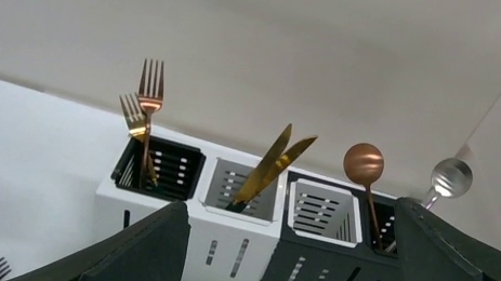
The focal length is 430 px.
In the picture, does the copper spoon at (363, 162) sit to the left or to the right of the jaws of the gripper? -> Right.
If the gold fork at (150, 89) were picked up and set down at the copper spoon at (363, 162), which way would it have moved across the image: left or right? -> Right.
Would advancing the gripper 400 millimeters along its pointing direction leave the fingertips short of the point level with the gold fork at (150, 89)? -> No.
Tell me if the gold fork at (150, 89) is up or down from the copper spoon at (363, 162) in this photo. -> Up.
